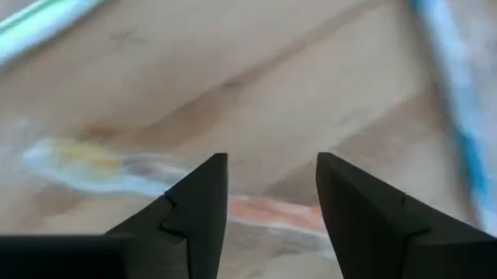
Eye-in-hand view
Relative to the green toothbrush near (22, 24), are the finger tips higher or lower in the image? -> Lower
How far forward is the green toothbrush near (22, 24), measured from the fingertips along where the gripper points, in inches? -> About 0.9 inches
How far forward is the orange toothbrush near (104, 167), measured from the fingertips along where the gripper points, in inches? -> About 0.7 inches
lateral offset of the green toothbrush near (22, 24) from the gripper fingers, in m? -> 0.088 meters to the left
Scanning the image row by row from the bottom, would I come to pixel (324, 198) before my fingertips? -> Yes
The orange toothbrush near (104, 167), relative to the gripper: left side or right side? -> Left
